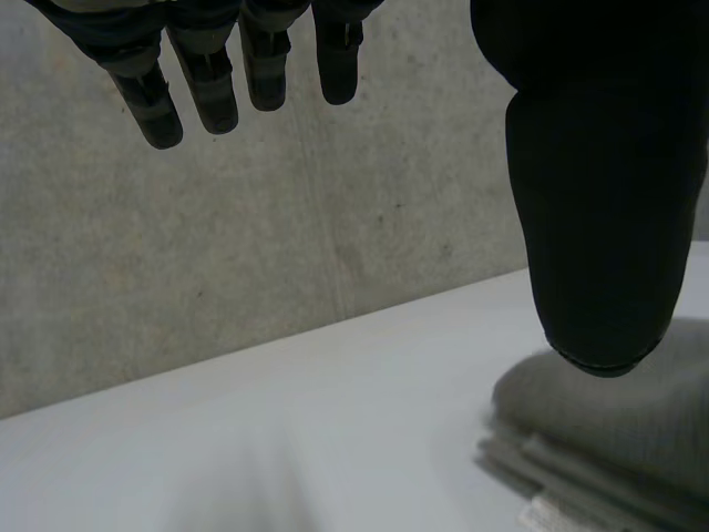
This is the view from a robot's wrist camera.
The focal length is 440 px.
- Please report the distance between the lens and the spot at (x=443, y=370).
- I'd estimate 46.6 centimetres.
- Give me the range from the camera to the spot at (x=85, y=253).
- 59.7 centimetres, roughly.
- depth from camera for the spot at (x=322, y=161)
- Depth: 69.4 centimetres.
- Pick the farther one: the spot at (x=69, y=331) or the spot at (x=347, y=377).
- The spot at (x=69, y=331) is the more distant one.
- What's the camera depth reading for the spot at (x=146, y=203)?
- Roughly 61.6 centimetres.
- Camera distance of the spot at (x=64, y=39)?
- 56.6 centimetres from the camera.
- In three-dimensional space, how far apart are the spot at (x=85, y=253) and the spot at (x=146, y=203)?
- About 10.6 centimetres, straight-line.
